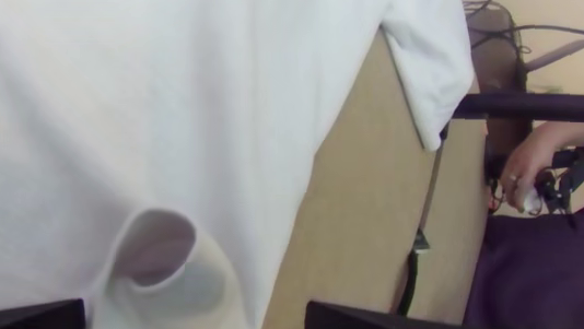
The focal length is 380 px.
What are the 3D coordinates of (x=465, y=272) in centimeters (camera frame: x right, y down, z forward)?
(28.9, 15.9, 54.9)

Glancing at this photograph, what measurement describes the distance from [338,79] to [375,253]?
0.443 feet

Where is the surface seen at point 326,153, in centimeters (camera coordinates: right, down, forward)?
(2.1, -0.7, 22.7)

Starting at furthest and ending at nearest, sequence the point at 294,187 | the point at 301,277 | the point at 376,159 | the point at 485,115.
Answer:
the point at 485,115 > the point at 376,159 > the point at 301,277 > the point at 294,187

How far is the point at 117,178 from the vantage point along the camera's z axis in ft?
0.412

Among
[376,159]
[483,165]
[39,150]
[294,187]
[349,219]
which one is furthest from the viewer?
[483,165]

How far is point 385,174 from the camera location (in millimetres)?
289

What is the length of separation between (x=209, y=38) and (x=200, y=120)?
35 mm

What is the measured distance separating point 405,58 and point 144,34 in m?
0.240

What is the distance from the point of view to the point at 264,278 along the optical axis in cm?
14.7

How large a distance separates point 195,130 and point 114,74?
0.042 m

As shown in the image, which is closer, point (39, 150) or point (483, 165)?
point (39, 150)

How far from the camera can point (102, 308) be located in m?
0.115

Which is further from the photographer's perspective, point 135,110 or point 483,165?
point 483,165

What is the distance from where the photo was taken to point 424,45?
32.0cm

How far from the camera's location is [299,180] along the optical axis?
0.179m

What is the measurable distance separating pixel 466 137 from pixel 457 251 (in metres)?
0.160

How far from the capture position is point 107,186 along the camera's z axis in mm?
123

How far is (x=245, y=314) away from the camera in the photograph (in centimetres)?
14.1

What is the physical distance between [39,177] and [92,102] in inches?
1.30

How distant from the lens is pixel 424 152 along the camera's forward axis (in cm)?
36.3

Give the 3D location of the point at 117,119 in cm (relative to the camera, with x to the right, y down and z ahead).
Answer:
(-6.2, -1.8, 12.6)

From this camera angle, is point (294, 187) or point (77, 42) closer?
point (77, 42)
